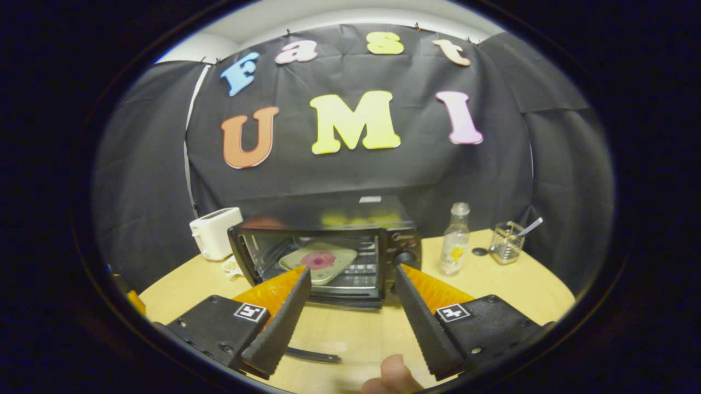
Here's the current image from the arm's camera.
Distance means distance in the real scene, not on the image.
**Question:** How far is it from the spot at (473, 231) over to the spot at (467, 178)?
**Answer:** 27.4 centimetres

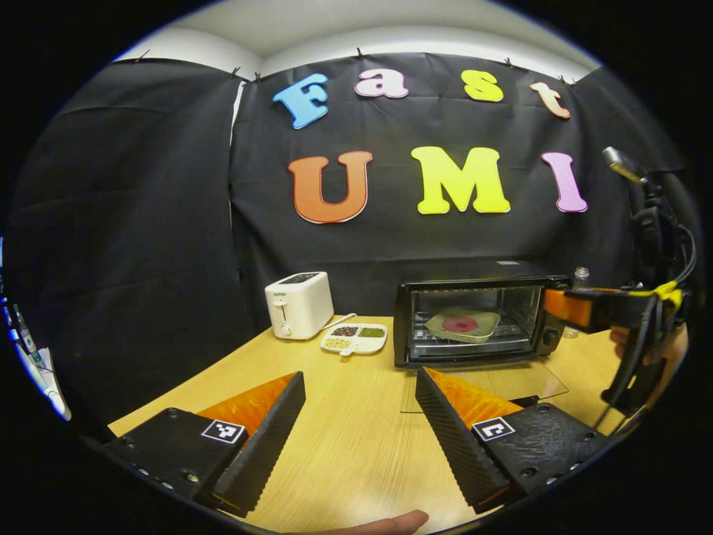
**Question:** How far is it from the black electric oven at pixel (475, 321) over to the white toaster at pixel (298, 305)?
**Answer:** 42.3 centimetres

